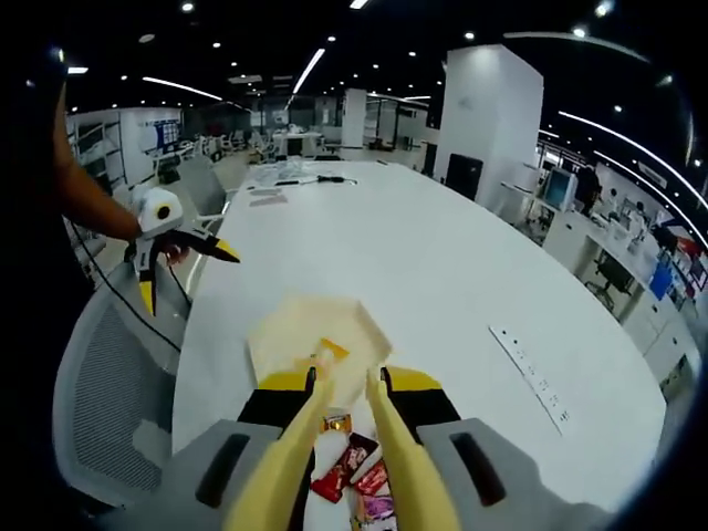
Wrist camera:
Give me the depth of point [371, 423]. (in cm)
Answer: 25.9 cm
Tell me the distance from the camera to point [479, 305]. (in cm)
Answer: 45.9 cm
How far is point [527, 340] from me, looking through this camera (cm)?
Answer: 37.3 cm
How long would a straight line from point [541, 189] to point [222, 191] be (cm)?
Answer: 292.9 cm
i need the depth for point [541, 189]
(in cm)
Answer: 171.4 cm
Could you figure out which of point [478, 394] and point [451, 85] is farther away?
Answer: Point [451, 85]
